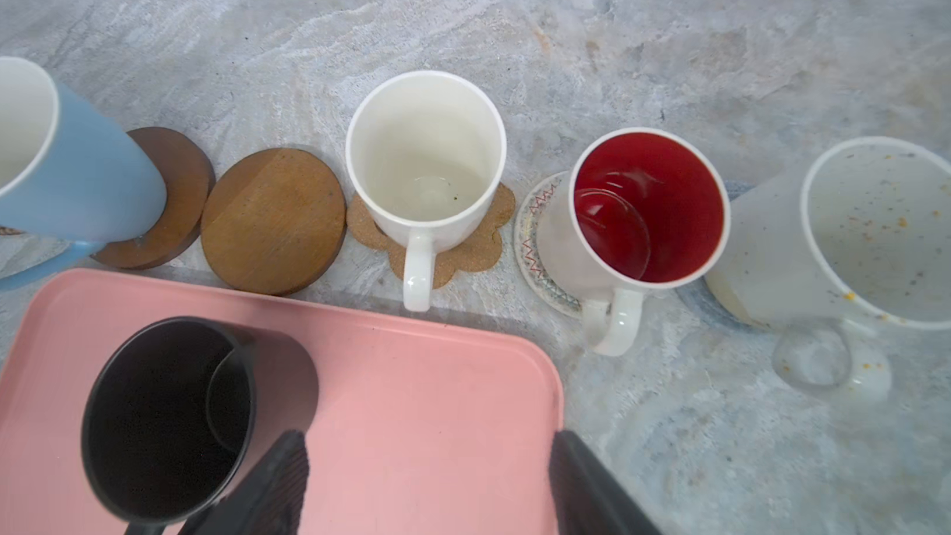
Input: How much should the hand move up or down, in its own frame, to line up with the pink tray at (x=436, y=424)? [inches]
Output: down 5.4 in
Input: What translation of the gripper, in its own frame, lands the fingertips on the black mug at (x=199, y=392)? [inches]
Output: left 5.7 in; down 4.6 in; forward 4.9 in
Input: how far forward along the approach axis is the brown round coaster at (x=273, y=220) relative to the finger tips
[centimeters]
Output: ~20.5 cm
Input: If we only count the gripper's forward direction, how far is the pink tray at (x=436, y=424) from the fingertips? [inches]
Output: ~4.5 in
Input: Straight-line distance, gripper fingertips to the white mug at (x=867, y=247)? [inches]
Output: ~12.0 in
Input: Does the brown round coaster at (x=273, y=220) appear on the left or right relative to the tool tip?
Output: left
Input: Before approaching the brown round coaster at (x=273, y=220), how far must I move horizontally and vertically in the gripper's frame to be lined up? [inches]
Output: left 4.4 in; down 1.6 in
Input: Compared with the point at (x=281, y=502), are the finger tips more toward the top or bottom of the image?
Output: top
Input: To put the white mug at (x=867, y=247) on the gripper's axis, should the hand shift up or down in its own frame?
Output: down
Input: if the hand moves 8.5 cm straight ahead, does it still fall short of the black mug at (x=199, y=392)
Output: yes
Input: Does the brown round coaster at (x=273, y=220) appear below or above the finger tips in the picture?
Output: above
